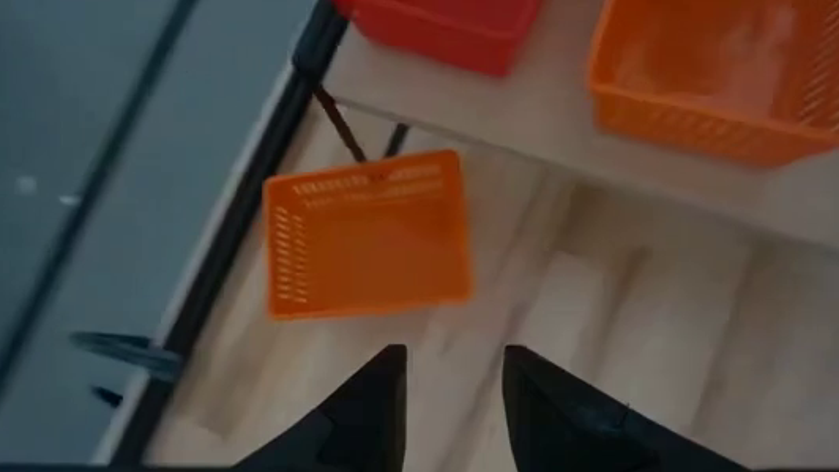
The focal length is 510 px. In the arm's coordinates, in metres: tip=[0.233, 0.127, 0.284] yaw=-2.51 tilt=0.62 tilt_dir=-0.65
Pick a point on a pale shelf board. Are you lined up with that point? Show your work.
Pale shelf board: pixel (835, 202)
Spot straight below the gripper: (507, 399)
Offset right in the picture ≈ 0.162 m
Offset up in the picture ≈ 0.088 m
Picture right, in the arm's axes = (cos(yaw), sin(yaw)) = (cos(-2.51), sin(-2.51)) = (-0.807, -0.590)
Picture up, in the arm's axes = (-sin(yaw), cos(yaw)) = (0.590, -0.807)
Move = offset right · picture right + offset up · picture up = 0.162 · (-0.807, -0.590) + 0.088 · (0.590, -0.807) = (-0.079, -0.167) m
Target = tip + move = (0.233, 0.127) + (-0.079, -0.167) = (0.154, -0.040) m
Length of the move = √((-0.079)² + (-0.167)²) = 0.185 m
Lined up (within 0.02 m)? 0.185 ≥ 0.02, so no
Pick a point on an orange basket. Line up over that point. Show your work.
Orange basket: pixel (748, 79)
Spot straight below the gripper: (507, 399)
Offset right in the picture ≈ 0.131 m
Offset up in the picture ≈ 0.154 m
Picture right, in the arm's axes = (cos(yaw), sin(yaw)) = (cos(-2.51), sin(-2.51)) = (-0.807, -0.590)
Picture up, in the arm's axes = (-sin(yaw), cos(yaw)) = (0.590, -0.807)
Move = offset right · picture right + offset up · picture up = 0.131 · (-0.807, -0.590) + 0.154 · (0.590, -0.807) = (-0.015, -0.202) m
Target = tip + move = (0.233, 0.127) + (-0.015, -0.202) = (0.218, -0.075) m
Length of the move = √((-0.015)² + (-0.202)²) = 0.203 m
Already lined up (within 0.02 m)? 0.203 ≥ 0.02, so no
